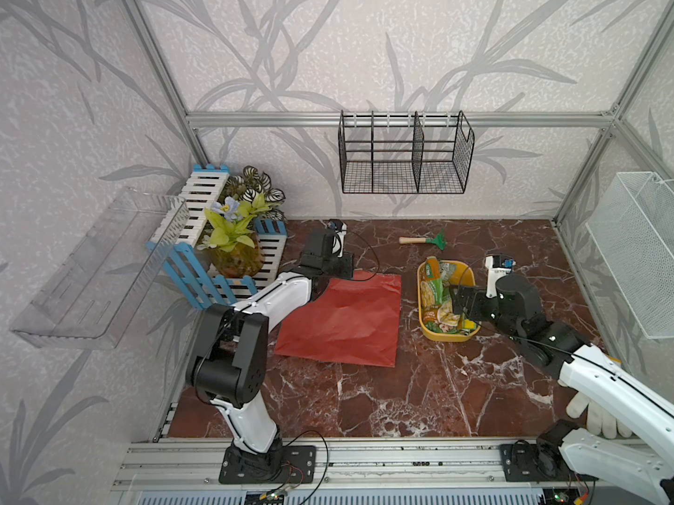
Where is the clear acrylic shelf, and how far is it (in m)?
(86, 303), 0.652 m
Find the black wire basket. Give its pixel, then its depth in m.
(380, 152), 1.061 m
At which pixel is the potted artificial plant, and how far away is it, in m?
(235, 239), 0.850 m
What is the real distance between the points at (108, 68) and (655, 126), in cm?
126.0
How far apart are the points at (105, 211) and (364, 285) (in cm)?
61.6
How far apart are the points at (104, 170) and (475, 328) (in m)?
0.91
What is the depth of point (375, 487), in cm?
72.9
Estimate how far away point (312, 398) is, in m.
0.84
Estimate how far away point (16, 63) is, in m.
0.54
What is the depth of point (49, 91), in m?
0.59
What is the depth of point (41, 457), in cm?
58.0
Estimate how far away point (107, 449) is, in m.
0.72
